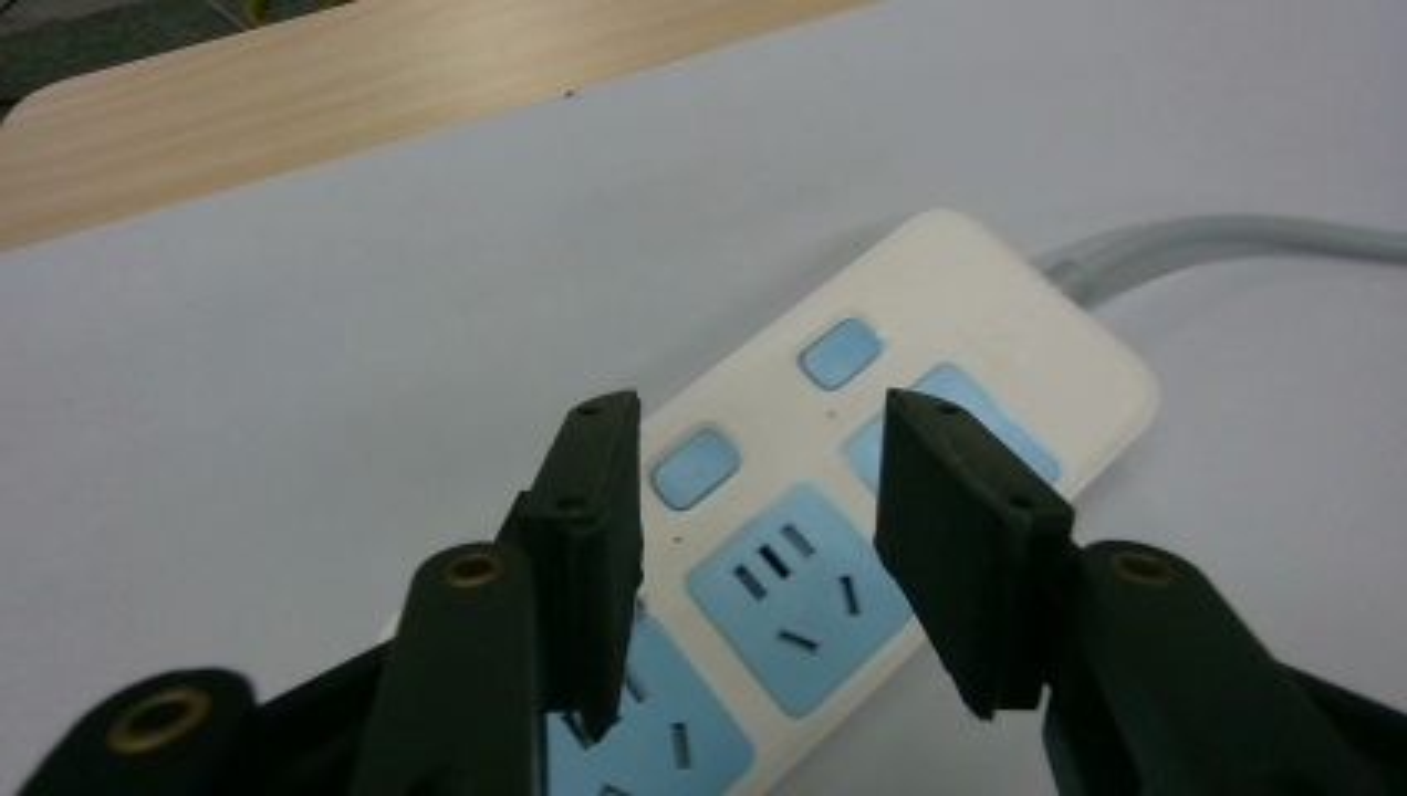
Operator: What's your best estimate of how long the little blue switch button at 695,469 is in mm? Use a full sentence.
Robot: The real-world length of the little blue switch button at 695,469 comes to approximately 17 mm.
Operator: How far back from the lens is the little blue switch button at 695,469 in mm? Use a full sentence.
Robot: The estimated depth of the little blue switch button at 695,469 from the camera is 151 mm.
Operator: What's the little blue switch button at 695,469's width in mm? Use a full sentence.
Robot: To grasp the little blue switch button at 695,469, the gripper must open about 11 mm.
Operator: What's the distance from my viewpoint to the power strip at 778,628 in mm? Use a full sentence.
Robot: The depth of the power strip at 778,628 is 138 mm.
